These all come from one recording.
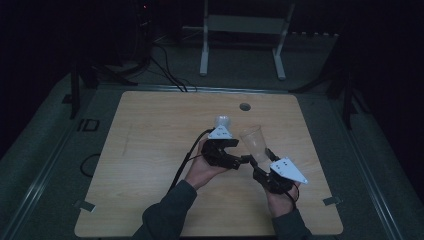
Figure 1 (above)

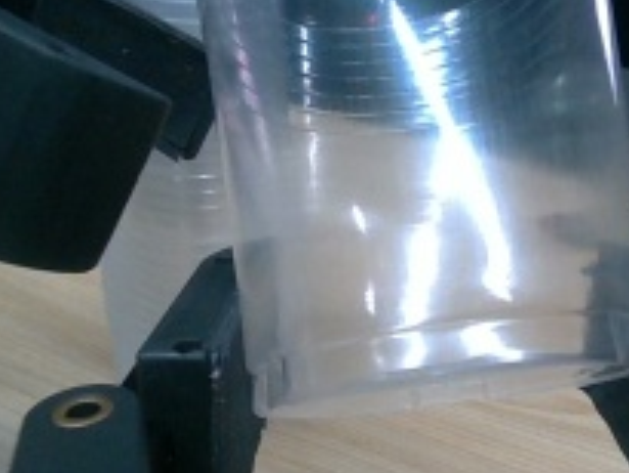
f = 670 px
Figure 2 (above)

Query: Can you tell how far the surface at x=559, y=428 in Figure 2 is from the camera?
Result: 268 millimetres
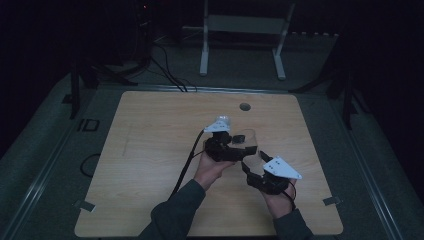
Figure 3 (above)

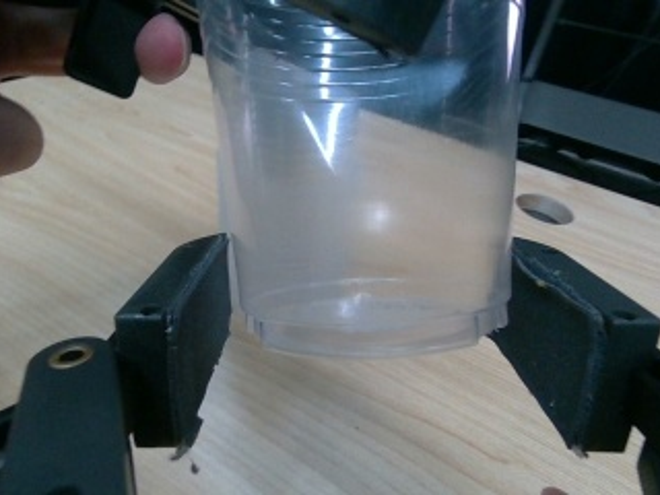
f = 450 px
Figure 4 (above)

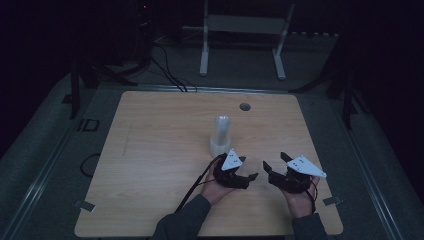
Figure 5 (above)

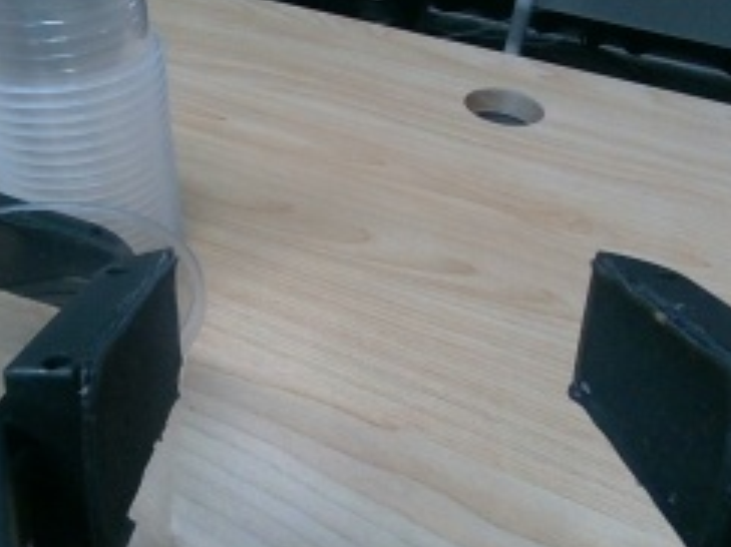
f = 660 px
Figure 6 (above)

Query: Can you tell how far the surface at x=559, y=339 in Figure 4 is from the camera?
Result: 77 millimetres
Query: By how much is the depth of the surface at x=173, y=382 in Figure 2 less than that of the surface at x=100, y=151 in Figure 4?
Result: 318 millimetres
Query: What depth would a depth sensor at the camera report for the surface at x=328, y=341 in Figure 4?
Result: 75 millimetres
